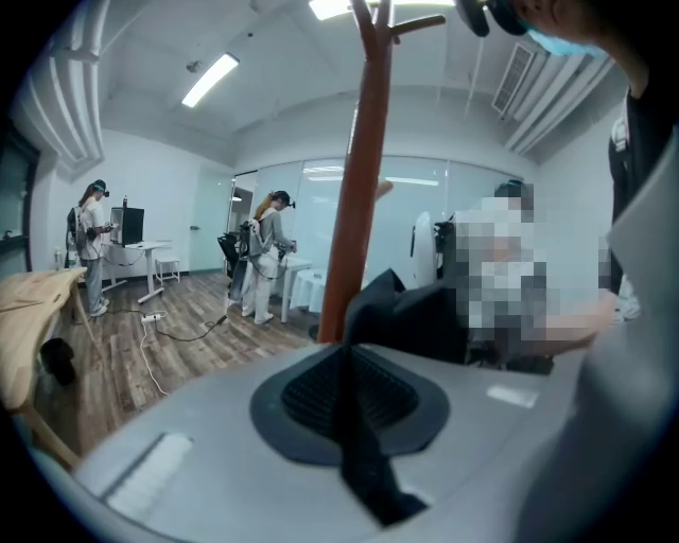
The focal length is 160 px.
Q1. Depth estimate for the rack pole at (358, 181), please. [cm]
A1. Roughly 12.7 cm from the viewpoint.

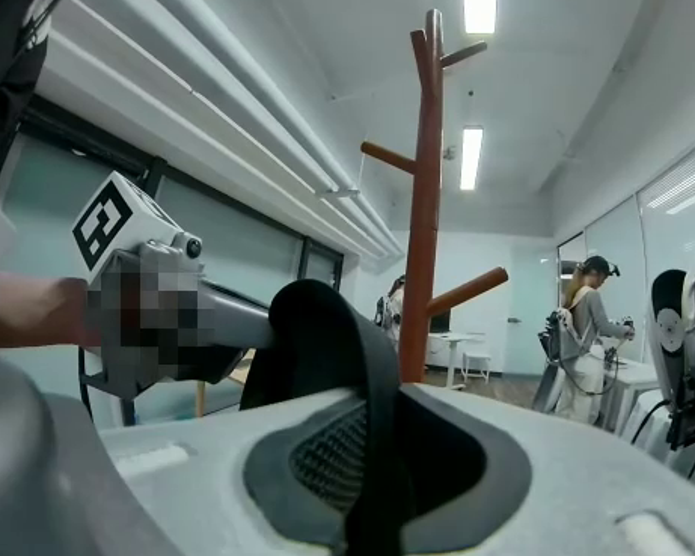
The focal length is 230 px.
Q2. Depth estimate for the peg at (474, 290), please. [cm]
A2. Roughly 20.6 cm from the viewpoint.

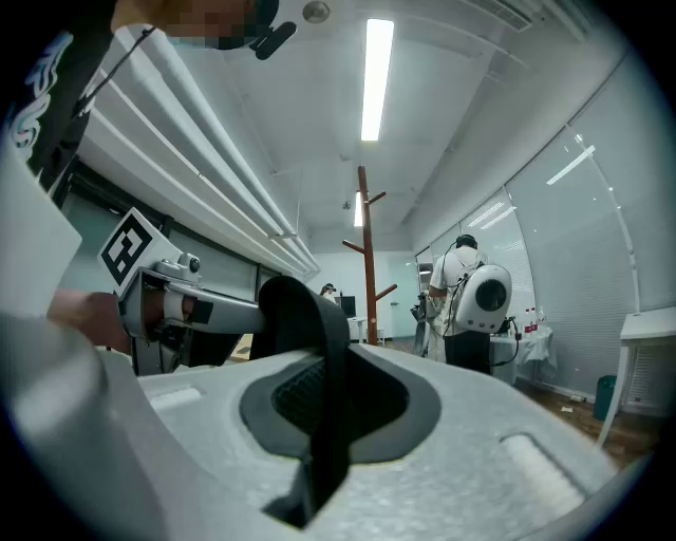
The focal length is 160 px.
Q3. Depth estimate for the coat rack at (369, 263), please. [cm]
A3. Roughly 58.0 cm from the viewpoint.

